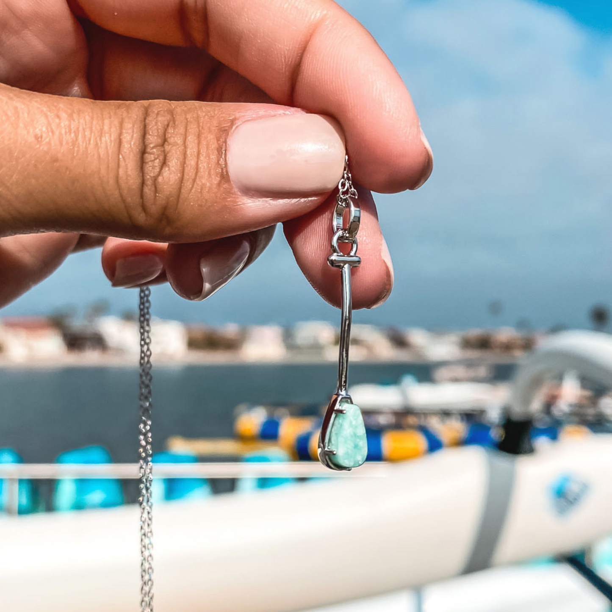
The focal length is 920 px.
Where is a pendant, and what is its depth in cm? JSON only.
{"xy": [341, 405], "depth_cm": 12.1}
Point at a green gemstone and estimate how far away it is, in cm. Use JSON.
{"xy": [347, 437], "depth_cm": 11.9}
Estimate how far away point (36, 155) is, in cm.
11.0
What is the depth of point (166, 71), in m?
0.151
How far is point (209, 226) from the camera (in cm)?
11.9
